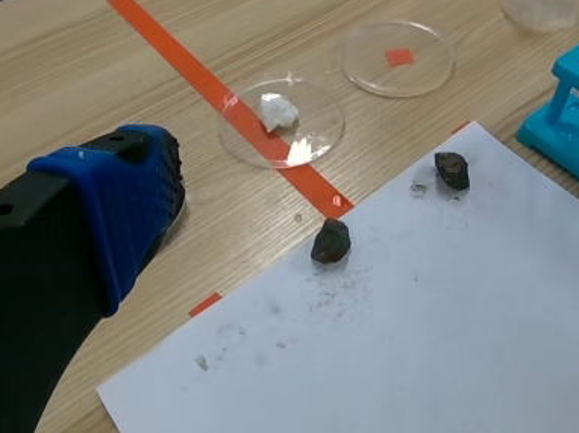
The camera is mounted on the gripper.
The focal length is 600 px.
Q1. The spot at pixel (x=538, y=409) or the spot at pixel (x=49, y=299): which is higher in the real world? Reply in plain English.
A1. Of the spot at pixel (x=538, y=409) and the spot at pixel (x=49, y=299), the spot at pixel (x=49, y=299) is higher.

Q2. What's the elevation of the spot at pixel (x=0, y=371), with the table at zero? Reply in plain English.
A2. Measured up from the table, the spot at pixel (x=0, y=371) is at 23.8 cm.

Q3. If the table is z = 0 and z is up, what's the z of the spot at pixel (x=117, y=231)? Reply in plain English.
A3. Relative to the table, the height of the spot at pixel (x=117, y=231) is 23.0 cm.

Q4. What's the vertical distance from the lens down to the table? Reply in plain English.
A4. The lens's height over the table is 31.5 cm.

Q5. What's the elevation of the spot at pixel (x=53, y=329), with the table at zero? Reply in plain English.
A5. The spot at pixel (x=53, y=329) is 23.2 cm above the table.

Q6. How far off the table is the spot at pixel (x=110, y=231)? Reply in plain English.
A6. The spot at pixel (x=110, y=231) is 23.2 cm above the table.

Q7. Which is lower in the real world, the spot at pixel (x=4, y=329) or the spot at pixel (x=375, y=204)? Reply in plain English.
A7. Of the spot at pixel (x=4, y=329) and the spot at pixel (x=375, y=204), the spot at pixel (x=375, y=204) is lower.

